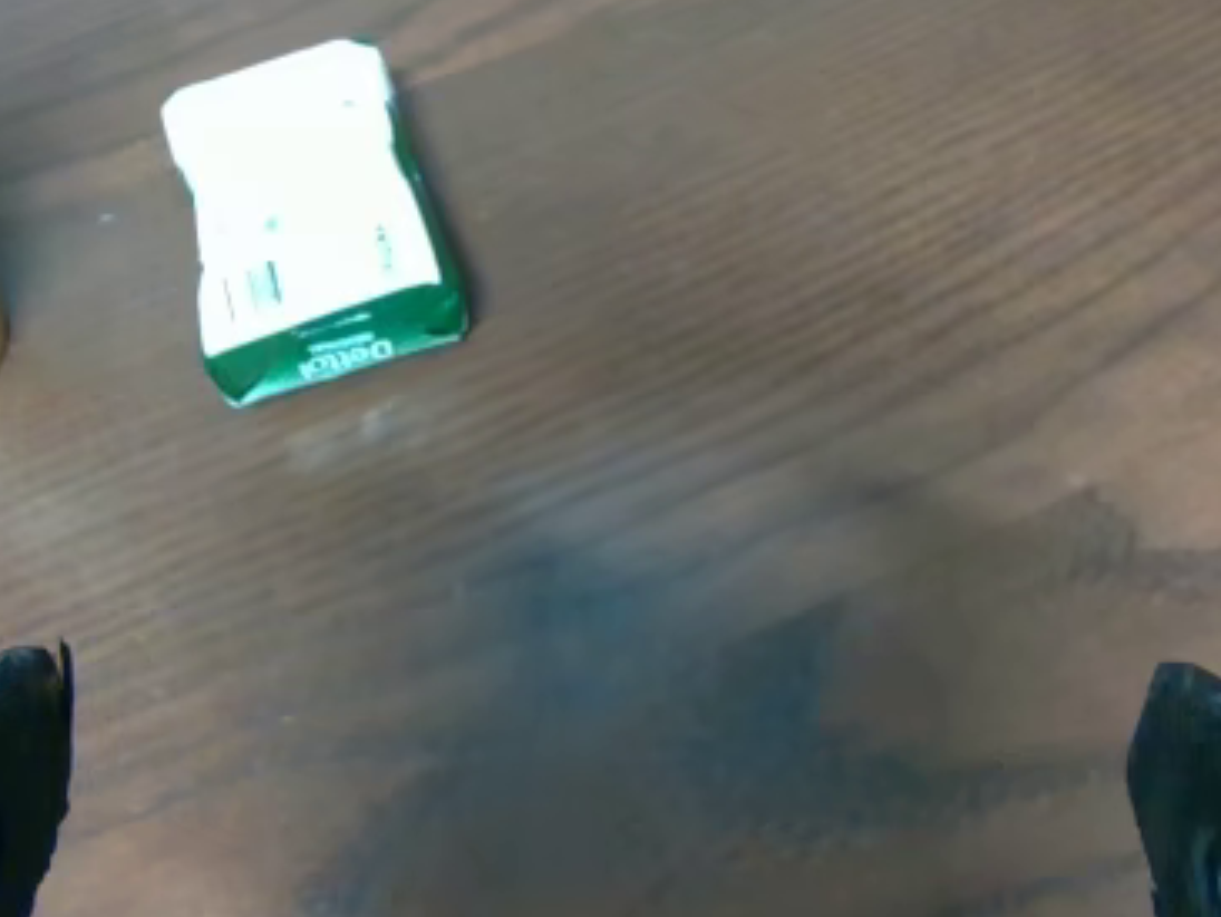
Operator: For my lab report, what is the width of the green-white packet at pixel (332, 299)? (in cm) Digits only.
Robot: 5.1
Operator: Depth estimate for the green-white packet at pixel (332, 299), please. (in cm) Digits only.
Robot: 23.3
